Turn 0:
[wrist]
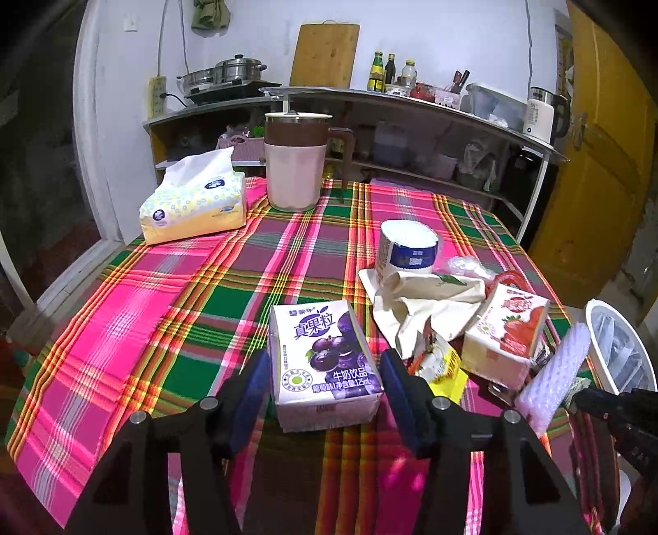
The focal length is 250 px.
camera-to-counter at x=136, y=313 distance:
0.179 m
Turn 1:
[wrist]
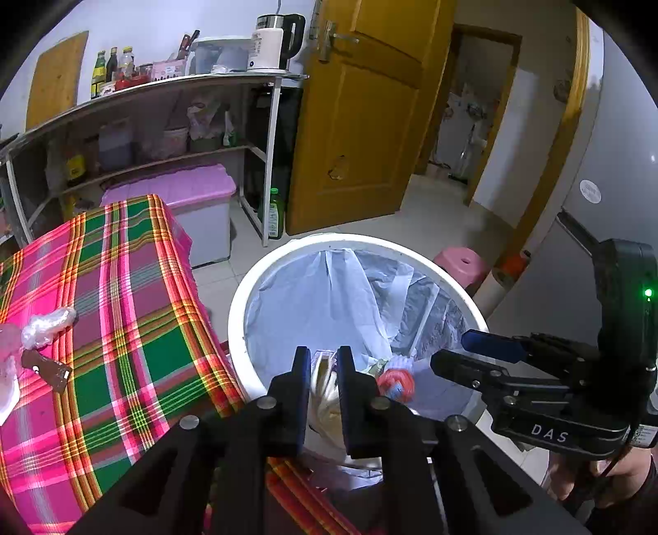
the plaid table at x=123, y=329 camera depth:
0.160 m
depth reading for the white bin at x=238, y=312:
0.188 m
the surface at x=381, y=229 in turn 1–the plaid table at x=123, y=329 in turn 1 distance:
1.371 m
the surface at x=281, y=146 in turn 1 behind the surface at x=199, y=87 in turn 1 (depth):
0.337 m
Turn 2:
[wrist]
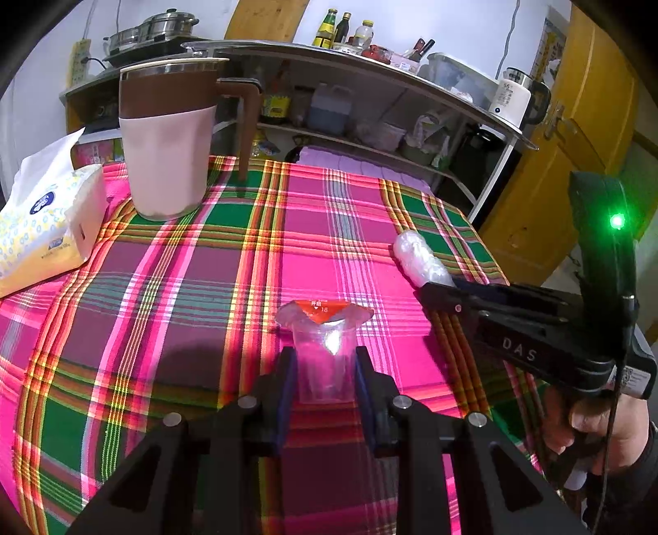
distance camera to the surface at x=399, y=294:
0.187 m
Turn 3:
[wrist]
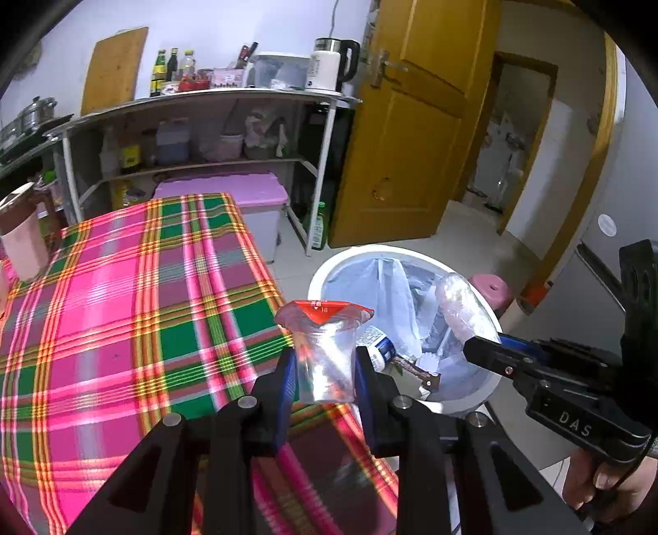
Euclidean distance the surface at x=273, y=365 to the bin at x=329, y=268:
0.138 m
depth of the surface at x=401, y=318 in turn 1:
0.322 m
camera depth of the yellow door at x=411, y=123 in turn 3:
0.936 m
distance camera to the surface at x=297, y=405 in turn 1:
0.081 m
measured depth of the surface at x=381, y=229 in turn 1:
1.390 m
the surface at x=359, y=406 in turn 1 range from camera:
0.080 m
